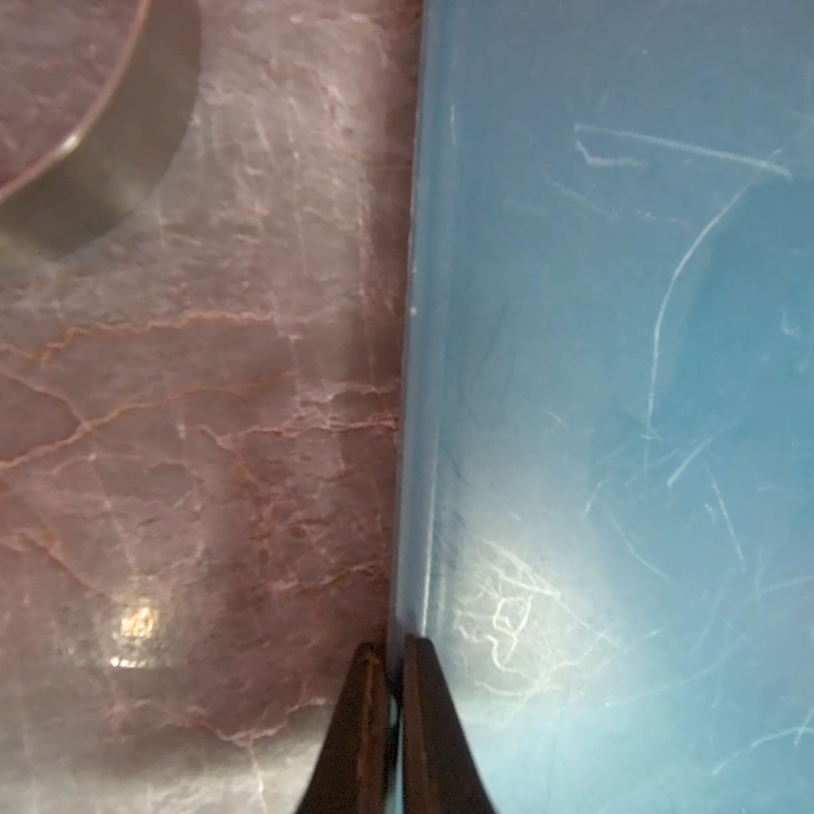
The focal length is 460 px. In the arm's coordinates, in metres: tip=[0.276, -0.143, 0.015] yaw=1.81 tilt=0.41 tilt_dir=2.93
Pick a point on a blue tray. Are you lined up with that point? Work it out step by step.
Blue tray: at (713, 343)
Going straight down, the gripper lands at: (393, 656)
Offset right in the picture ≈ 0.069 m
Offset up in the picture ≈ 0.062 m
Picture right, in the arm's axes = (cos(yaw), sin(yaw)) = (cos(1.81), sin(1.81)) = (-0.237, 0.972)
Picture up, in the arm's axes = (-sin(yaw), cos(yaw)) = (-0.972, -0.237)
Move = offset right × picture right + offset up × picture up = 0.069 × (-0.237, 0.972) + 0.062 × (-0.972, -0.237) = (-0.077, 0.052) m
New position = tip + move = (0.276, -0.143) + (-0.077, 0.052) = (0.199, -0.091) m
Distance to move = √((-0.077)² + 0.052²) = 0.093 m
Lined up (within 0.02 m)? 0.093 ≥ 0.02, so no
